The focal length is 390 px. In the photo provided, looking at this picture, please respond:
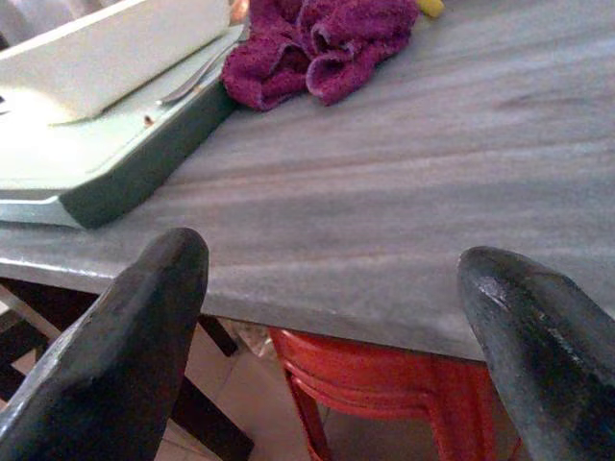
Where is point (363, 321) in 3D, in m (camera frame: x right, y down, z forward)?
(0.015, 0.027, 0.115)

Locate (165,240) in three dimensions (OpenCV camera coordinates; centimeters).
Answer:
(-3.3, 0.3, 8.8)

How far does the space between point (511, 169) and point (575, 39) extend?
10.8 cm

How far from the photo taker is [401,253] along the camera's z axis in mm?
125

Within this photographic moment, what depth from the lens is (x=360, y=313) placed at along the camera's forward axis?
11.5cm

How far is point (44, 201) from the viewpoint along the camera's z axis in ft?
0.627

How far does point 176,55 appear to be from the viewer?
12.23 inches

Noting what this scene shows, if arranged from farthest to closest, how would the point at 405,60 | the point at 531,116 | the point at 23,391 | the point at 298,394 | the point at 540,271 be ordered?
1. the point at 298,394
2. the point at 405,60
3. the point at 531,116
4. the point at 540,271
5. the point at 23,391

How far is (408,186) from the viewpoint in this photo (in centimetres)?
14.8

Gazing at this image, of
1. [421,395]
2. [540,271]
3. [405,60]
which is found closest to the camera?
[540,271]

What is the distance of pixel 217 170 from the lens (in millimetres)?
206

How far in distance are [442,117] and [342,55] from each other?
0.086 meters

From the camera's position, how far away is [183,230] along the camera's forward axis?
9.4 centimetres

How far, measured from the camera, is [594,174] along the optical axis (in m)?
0.124

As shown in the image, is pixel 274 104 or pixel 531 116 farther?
pixel 274 104

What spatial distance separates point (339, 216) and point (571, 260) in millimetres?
74

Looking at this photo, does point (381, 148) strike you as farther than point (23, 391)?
Yes

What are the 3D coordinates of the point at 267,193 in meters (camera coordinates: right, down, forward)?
(-0.020, -0.016, 0.175)

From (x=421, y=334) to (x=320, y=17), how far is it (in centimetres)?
21.1

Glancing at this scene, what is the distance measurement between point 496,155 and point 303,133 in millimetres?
97

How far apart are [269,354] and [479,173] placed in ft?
3.083

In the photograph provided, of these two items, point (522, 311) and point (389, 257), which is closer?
point (522, 311)

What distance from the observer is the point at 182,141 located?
226mm
